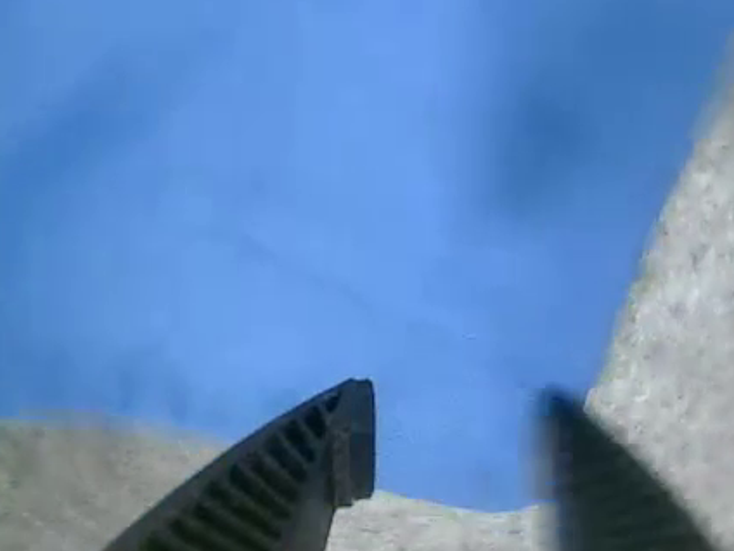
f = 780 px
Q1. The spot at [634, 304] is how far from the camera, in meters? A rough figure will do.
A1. About 0.20 m from the camera.

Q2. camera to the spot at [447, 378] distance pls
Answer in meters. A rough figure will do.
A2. I'd estimate 0.22 m.

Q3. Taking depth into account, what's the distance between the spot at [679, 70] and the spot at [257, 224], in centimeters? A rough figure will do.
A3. It comes to 11 cm.

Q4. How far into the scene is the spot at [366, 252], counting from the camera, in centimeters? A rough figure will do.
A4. 20 cm.

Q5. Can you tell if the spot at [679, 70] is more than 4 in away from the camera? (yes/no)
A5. Yes

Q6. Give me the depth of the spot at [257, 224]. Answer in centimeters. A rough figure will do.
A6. About 20 cm from the camera.

